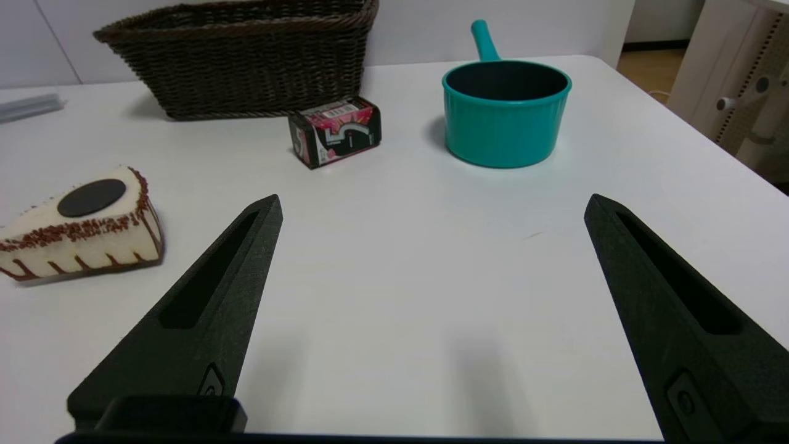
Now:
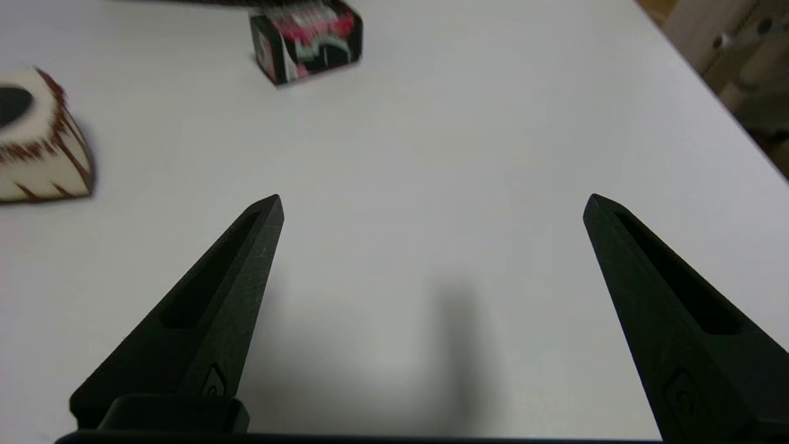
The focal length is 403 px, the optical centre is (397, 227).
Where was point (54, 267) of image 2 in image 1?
[129, 320]
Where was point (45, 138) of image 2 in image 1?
[133, 213]
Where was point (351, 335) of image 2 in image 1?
[382, 363]
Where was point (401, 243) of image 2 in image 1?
[424, 282]
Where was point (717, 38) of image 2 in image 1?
[720, 101]
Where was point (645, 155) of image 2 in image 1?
[647, 193]
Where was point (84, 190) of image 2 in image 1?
[155, 255]
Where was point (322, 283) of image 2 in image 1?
[354, 320]
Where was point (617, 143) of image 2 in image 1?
[619, 186]
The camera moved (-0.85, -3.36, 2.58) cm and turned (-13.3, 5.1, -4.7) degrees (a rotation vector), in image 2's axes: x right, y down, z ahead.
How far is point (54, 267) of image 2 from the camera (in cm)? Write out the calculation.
Match in image 1: (129, 320)
Lens distortion: small
With the camera's turn undone = (129, 320) rotated by (13.3, -5.1, 4.7) degrees = (77, 203)
Disparity in y = 203 − 267 = -64 px
Pixels from centre = 203 − 227 = -24 px
Depth = (focal length × move down − pixels from centre × move ahead) ÷ disparity = (403 × (-3.36) − (-24) × 2.58) ÷ (-64) = (-1354.08 − (-61.92)) ÷ (-64) = -1292.16 ÷ (-64) = 20.2 cm
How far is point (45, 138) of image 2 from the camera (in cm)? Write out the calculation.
Match in image 1: (133, 213)
Lens distortion: small
With the camera's turn undone = (133, 213) rotated by (13.3, -5.1, 4.7) degrees = (71, 86)
Disparity in y = 86 − 138 = -52 px
Pixels from centre = 86 − 227 = -141 px
Depth = (focal length × move down − pixels from centre × move ahead) ÷ disparity = (403 × (-3.36) − (-141) × 2.58) ÷ (-52) = (-1354.08 − (-363.78)) ÷ (-52) = -990.3 ÷ (-52) = 19.0 cm
